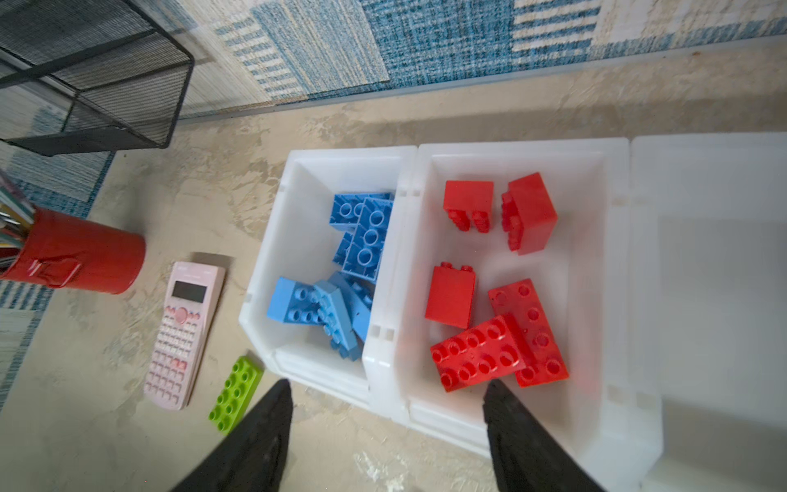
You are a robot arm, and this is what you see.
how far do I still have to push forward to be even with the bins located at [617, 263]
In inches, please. About 2.2 inches along the axis.
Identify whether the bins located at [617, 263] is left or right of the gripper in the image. Hmm, right.
